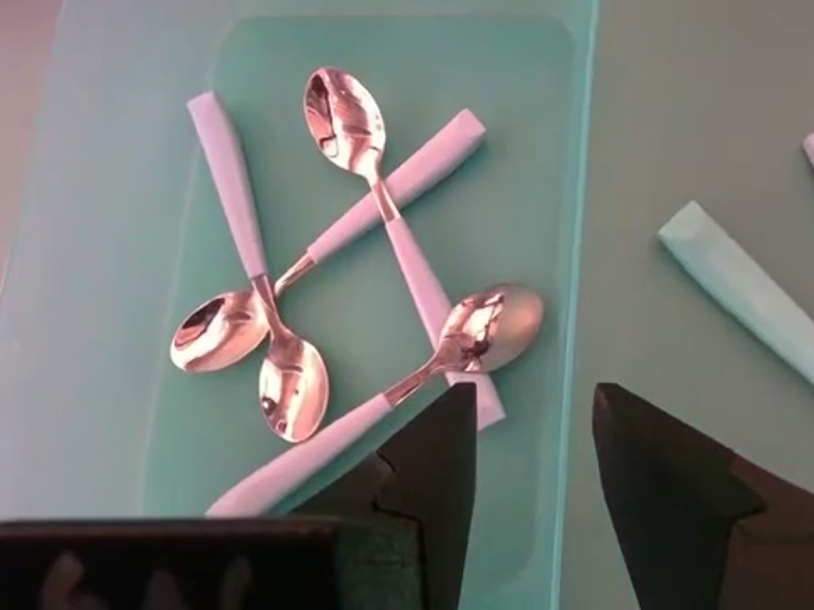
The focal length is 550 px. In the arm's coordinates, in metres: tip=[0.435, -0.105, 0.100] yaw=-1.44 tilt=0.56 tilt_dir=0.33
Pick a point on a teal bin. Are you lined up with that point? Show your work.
Teal bin: at (94, 305)
Spot straight below the gripper: (547, 413)
Error right in the image ~ -0.202 m
Error up in the image ~ 0.048 m
Image right, in the arm's axes = (cos(yaw), sin(yaw)) = (cos(-1.44), sin(-1.44)) = (0.130, -0.991)
Image up, in the arm's axes = (-sin(yaw), cos(yaw)) = (0.991, 0.130)
Move = error right * image right + error up * image up = -0.202 * (0.130, -0.991) + 0.048 * (0.991, 0.130) = (0.021, 0.206) m
Target = tip + move = (0.435, -0.105) + (0.021, 0.206) = (0.456, 0.101) m
Distance to move = sqrt(0.021**2 + 0.206**2) = 0.207 m
Lined up (within 0.02 m)? 0.207 >= 0.02, so no
